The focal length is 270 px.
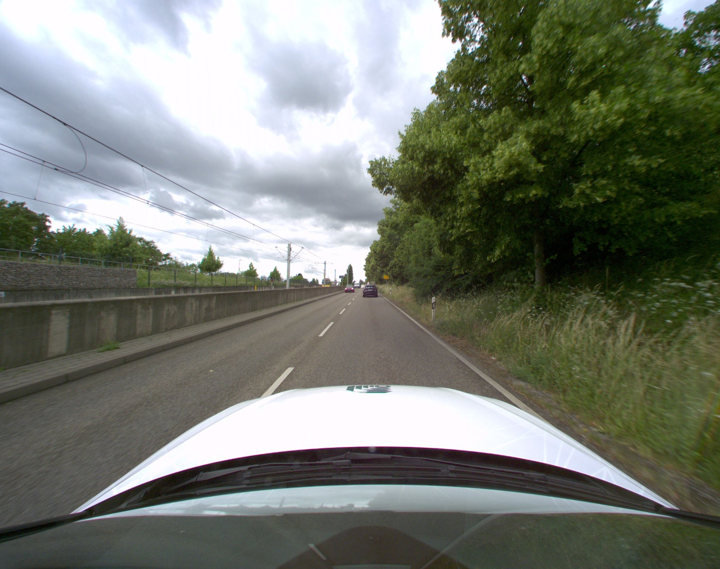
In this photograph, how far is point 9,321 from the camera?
4382 mm

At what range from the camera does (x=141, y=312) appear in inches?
273

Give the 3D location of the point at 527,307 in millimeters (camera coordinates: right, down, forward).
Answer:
(4093, 617, 6807)

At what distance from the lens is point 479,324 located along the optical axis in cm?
777

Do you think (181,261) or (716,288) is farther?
(181,261)

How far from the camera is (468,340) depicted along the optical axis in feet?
24.2

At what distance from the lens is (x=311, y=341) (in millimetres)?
7342

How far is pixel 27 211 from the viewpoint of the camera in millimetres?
37121

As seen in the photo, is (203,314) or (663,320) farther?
(203,314)

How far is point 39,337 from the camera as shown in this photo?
188 inches

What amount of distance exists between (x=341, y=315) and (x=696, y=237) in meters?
11.8

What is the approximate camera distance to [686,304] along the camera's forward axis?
14.6 feet

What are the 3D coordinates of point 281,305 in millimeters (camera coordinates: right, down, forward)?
(-5498, 1459, 17685)

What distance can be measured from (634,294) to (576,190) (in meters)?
3.16

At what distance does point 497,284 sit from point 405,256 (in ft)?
27.5

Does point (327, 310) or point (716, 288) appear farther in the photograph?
point (327, 310)

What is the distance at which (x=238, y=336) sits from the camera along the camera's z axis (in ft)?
27.0

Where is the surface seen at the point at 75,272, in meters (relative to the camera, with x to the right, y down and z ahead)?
(-15.17, -0.52, 14.13)

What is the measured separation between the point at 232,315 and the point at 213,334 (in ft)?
11.0

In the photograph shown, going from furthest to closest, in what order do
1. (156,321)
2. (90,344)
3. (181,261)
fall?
1. (181,261)
2. (156,321)
3. (90,344)

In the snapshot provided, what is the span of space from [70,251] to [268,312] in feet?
151

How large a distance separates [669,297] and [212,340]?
35.6 ft

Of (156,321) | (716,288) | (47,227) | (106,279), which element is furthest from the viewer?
(47,227)
